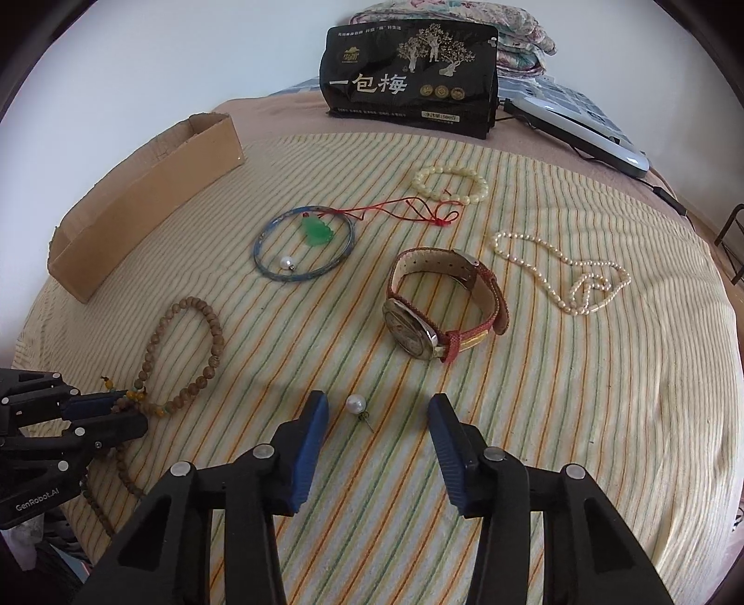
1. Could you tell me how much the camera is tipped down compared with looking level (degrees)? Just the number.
55
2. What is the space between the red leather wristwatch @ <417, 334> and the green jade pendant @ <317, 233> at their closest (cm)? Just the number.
5.6
